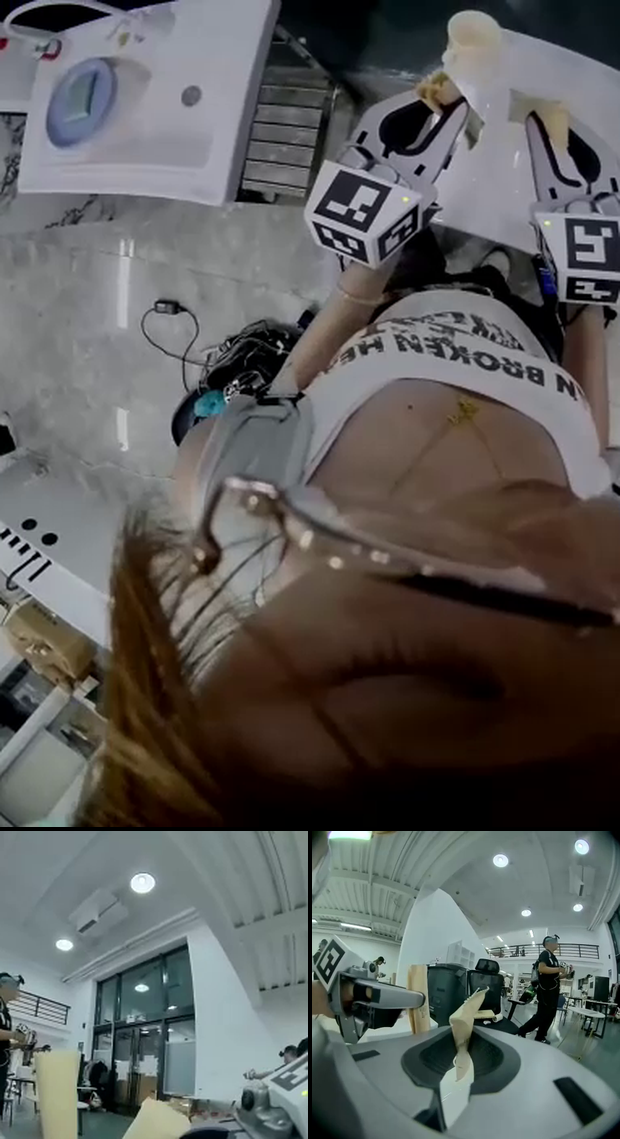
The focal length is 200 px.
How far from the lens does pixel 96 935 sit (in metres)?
5.837

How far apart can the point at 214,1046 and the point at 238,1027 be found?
560 millimetres

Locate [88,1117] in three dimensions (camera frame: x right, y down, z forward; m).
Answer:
(-1.170, 2.747, 3.479)

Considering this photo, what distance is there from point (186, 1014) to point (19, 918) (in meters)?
5.126

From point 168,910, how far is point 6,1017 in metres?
4.991

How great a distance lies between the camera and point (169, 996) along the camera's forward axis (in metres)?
5.370

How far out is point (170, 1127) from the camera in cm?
14.9

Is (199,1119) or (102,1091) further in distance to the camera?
(102,1091)

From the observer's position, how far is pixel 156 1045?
16.273 ft

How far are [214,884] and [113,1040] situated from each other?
4691 mm

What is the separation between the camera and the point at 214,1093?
354.5 centimetres

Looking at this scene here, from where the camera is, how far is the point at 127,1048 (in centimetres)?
531.9

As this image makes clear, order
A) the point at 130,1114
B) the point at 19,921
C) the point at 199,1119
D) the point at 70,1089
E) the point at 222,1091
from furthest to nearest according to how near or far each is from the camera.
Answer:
the point at 19,921, the point at 130,1114, the point at 222,1091, the point at 199,1119, the point at 70,1089

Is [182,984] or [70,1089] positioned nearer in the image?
[70,1089]

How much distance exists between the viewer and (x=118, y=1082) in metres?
4.929

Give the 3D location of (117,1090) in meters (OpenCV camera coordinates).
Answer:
(-0.785, 2.730, 4.819)

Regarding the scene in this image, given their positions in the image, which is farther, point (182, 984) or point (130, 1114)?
point (182, 984)

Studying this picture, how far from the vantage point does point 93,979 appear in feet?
21.371

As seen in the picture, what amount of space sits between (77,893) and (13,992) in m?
4.355

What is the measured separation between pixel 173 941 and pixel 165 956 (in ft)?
1.857

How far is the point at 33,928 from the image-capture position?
5.373 metres

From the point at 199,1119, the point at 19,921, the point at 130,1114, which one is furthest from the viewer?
the point at 19,921

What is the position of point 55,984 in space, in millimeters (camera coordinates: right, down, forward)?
(-3335, -154, 6540)
